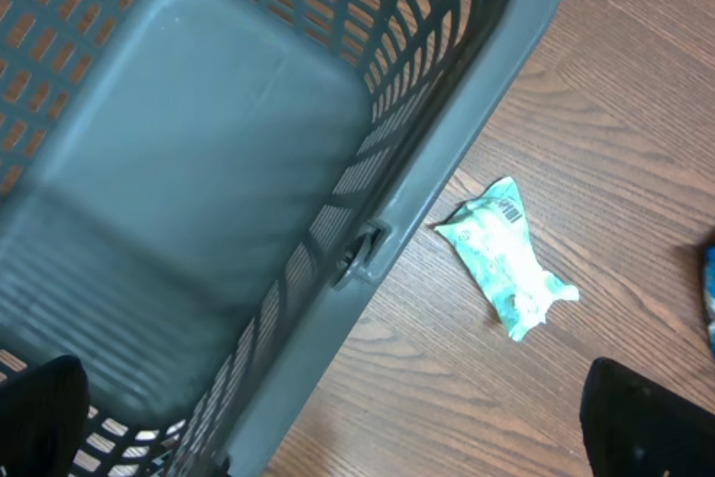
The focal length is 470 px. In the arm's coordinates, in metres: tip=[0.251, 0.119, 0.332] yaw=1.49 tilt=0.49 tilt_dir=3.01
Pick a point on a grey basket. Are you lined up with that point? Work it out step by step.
Grey basket: at (212, 109)
Going straight down, the gripper lands at: (320, 321)
Error right in the picture ≈ -0.095 m
Error up in the picture ≈ 0.139 m
Picture right, in the arm's axes = (cos(yaw), sin(yaw)) = (cos(1.49), sin(1.49)) = (0.081, 0.997)
Picture up, in the arm's axes = (-sin(yaw), cos(yaw)) = (-0.997, 0.081)
Move = error right × picture right + error up × picture up = -0.095 × (0.081, 0.997) + 0.139 × (-0.997, 0.081) = (-0.146, -0.083) m
Goal = tip + move = (0.251, 0.119) + (-0.146, -0.083) = (0.105, 0.036) m
Length of the move = √((-0.146)² + (-0.083)²) = 0.168 m
Lined up (within 0.02 m)? 0.168 ≥ 0.02, so no
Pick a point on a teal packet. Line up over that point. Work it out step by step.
Teal packet: at (486, 229)
Going straight down, the gripper lands at: (320, 321)
Error right in the picture ≈ 0.156 m
Error up in the picture ≈ 0.034 m
Picture right, in the arm's axes = (cos(yaw), sin(yaw)) = (cos(1.49), sin(1.49)) = (0.081, 0.997)
Picture up, in the arm's axes = (-sin(yaw), cos(yaw)) = (-0.997, 0.081)
Move = error right × picture right + error up × picture up = 0.156 × (0.081, 0.997) + 0.034 × (-0.997, 0.081) = (-0.021, 0.158) m
Goal = tip + move = (0.251, 0.119) + (-0.021, 0.158) = (0.230, 0.277) m
Length of the move = √((-0.021)² + 0.158²) = 0.159 m
Lined up before moving (within 0.02 m)? 0.159 ≥ 0.02, so no
